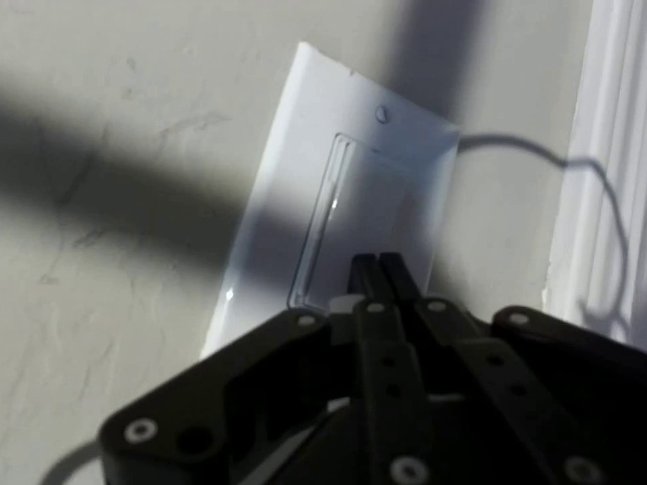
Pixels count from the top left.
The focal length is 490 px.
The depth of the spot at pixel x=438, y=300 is 13.3 cm.
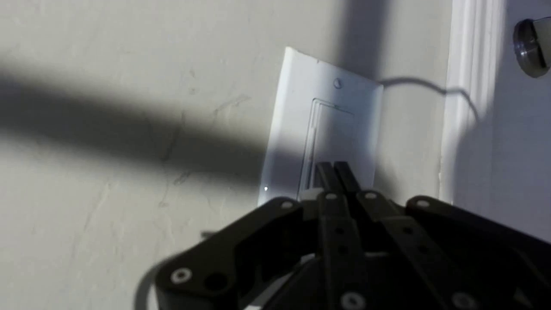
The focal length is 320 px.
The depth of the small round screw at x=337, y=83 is 21.4 cm.
